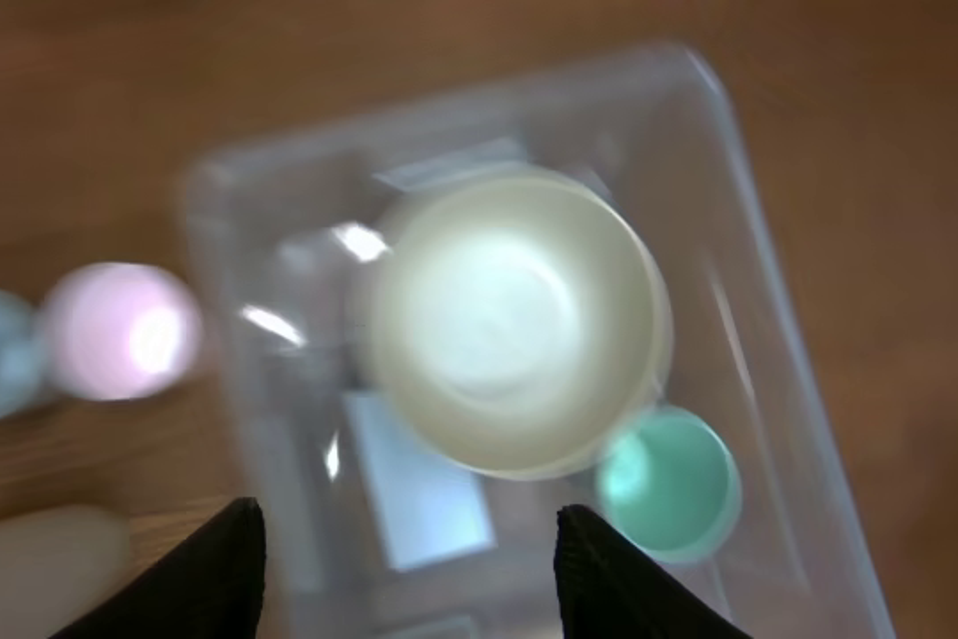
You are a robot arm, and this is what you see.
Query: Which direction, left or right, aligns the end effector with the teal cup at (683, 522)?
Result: Right, no doubt.
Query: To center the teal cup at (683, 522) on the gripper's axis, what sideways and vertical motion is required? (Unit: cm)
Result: To center the teal cup at (683, 522) on the tool axis, the gripper moves 14.6cm to the right and 16.1cm down.
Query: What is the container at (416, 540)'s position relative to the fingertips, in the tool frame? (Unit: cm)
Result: Looks like 0.1cm to the right, 22.8cm down and 21.0cm forward.
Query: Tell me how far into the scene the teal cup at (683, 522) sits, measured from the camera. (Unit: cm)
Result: Approximately 30.9cm.
